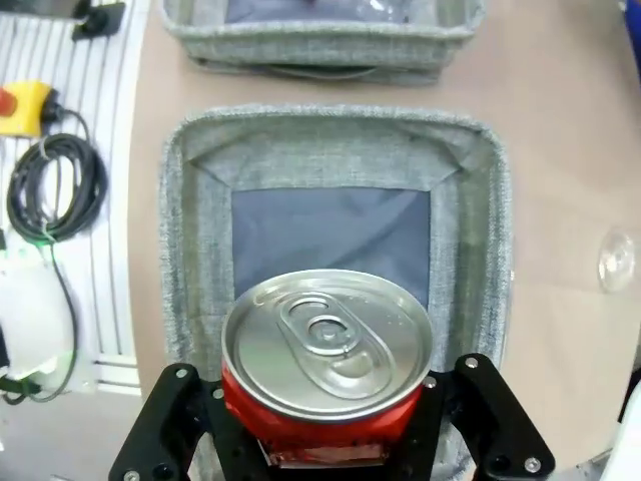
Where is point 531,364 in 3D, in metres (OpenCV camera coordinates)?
(0.219, 0.122, 0.322)

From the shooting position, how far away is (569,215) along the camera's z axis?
1.027ft

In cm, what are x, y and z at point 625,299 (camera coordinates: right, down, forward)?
(37.3, 6.3, 33.0)

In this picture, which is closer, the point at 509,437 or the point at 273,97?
the point at 509,437

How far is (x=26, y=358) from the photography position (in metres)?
0.314

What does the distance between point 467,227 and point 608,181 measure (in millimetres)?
221

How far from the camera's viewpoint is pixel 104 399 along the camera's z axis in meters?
0.433

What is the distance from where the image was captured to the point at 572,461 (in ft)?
1.130

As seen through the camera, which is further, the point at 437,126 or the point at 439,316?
the point at 439,316

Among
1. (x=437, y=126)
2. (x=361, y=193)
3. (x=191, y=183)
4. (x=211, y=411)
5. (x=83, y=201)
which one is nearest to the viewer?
(x=211, y=411)

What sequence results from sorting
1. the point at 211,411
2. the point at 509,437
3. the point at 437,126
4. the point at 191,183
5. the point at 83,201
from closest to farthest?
the point at 509,437, the point at 211,411, the point at 437,126, the point at 191,183, the point at 83,201

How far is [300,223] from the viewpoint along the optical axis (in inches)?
11.13

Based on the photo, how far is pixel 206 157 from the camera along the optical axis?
0.256 meters

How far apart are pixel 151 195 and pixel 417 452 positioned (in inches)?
10.84

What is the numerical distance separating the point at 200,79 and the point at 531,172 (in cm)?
31.4

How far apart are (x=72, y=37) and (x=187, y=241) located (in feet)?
1.402

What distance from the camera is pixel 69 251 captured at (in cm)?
39.0

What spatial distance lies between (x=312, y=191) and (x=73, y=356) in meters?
0.396

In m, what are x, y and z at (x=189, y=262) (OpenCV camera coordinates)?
(-0.096, 0.011, 0.255)

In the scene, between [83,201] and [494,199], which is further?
[83,201]

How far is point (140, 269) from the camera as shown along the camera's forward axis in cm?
28.1

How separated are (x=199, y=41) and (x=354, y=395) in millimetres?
224

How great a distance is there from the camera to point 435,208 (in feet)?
0.931
